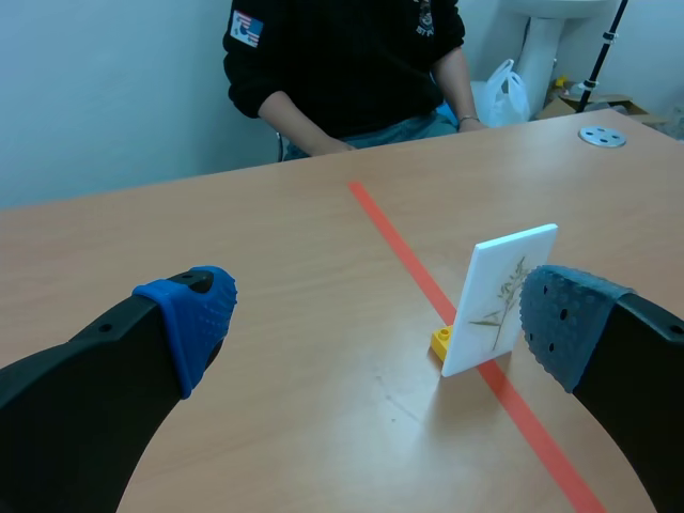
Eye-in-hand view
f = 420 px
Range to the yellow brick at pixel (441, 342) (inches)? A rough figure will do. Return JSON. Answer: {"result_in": 15}
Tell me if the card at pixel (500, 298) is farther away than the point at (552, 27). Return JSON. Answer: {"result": false}
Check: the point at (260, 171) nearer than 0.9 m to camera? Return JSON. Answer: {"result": true}
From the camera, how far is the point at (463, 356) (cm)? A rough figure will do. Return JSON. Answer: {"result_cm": 36}
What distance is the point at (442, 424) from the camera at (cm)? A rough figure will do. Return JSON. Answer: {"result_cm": 34}
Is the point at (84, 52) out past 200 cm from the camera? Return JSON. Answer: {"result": false}
